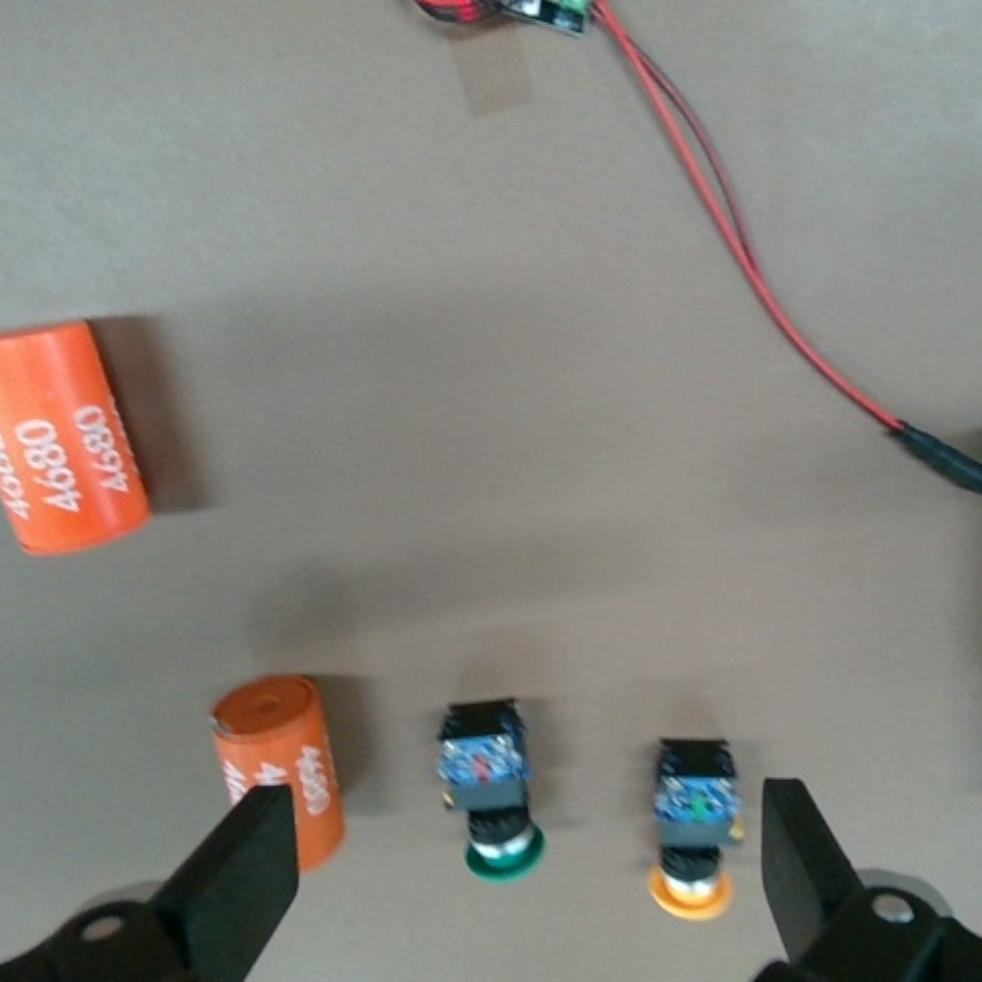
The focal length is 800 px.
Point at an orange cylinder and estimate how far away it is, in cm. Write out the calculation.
Pixel: (33, 389)
Edge pixels: (12, 333), (86, 548)
Size in the image = √((86 - 12)² + (548 - 333)²) = 227 px
Actual size ≈ 8.0 cm
Distance = focal length × actual size / size in the image = 800 × 8.0 / 227 = 28.2 cm
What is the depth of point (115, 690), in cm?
37.1
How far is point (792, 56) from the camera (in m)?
0.270
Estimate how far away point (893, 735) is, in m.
0.372
